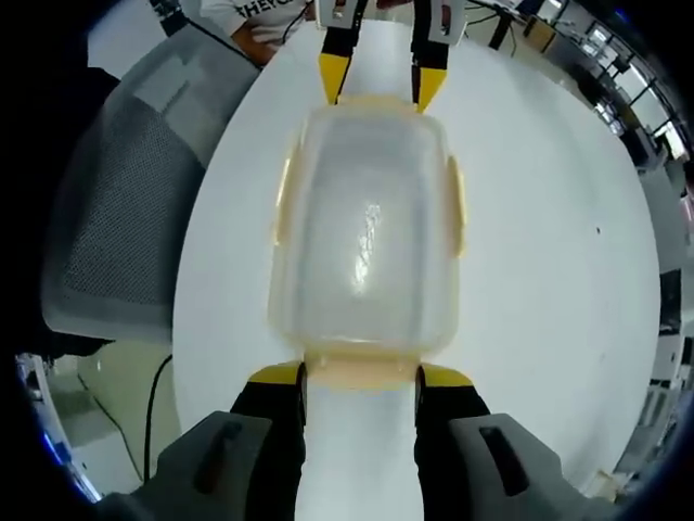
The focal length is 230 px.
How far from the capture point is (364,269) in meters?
0.18

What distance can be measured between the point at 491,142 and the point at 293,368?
0.33 metres

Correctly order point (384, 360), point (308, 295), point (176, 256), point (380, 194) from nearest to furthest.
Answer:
1. point (384, 360)
2. point (308, 295)
3. point (380, 194)
4. point (176, 256)

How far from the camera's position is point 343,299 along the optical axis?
17.4cm

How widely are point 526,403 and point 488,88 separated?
478 mm

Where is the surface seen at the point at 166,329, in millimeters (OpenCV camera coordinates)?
(-219, 76, 191)

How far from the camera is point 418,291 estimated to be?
0.584 ft

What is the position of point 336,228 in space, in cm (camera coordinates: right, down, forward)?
(-1.6, -3.0, 19.0)

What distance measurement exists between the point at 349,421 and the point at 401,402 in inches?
2.05

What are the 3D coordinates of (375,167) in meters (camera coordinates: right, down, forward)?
(0.019, -0.091, 0.204)

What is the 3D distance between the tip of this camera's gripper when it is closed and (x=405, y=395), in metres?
0.09

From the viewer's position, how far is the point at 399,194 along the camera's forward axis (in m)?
0.20

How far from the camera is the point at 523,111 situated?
10.07 inches

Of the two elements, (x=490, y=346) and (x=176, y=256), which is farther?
(x=176, y=256)

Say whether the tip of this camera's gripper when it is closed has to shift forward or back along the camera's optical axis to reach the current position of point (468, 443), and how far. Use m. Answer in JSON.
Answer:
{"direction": "back", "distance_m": 0.084}

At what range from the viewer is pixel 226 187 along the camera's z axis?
22.1 cm

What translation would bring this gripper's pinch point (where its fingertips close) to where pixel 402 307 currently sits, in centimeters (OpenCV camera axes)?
(2.5, -2.2, 4.6)

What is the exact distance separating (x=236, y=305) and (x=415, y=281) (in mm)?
165

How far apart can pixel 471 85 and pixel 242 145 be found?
36.6cm

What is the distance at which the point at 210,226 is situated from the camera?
213 millimetres

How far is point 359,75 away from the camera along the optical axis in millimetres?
255

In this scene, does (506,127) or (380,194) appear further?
(506,127)

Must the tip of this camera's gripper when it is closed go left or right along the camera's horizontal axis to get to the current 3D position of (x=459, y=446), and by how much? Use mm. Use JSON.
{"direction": "right", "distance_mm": 17}

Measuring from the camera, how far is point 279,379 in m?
0.09

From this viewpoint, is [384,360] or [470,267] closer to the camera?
[384,360]

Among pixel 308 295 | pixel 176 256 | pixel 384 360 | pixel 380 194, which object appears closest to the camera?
pixel 384 360

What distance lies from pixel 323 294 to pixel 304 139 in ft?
0.56
